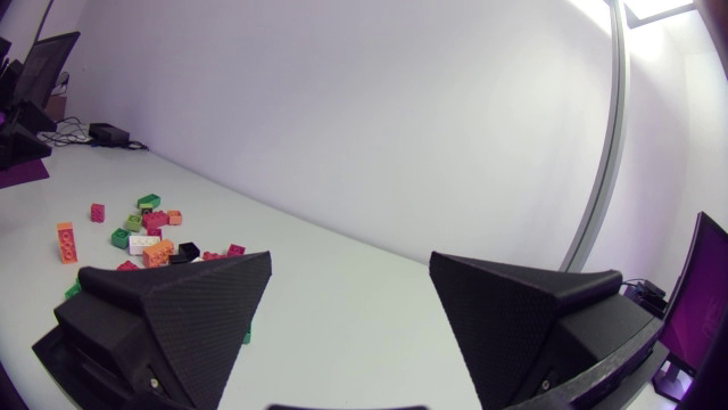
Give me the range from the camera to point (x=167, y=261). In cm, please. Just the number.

34.2

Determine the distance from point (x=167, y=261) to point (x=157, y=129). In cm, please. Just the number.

81.4

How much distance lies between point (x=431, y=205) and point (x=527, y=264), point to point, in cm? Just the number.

43.3

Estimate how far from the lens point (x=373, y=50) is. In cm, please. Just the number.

71.4

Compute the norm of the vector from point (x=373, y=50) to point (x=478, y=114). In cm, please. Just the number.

37.7

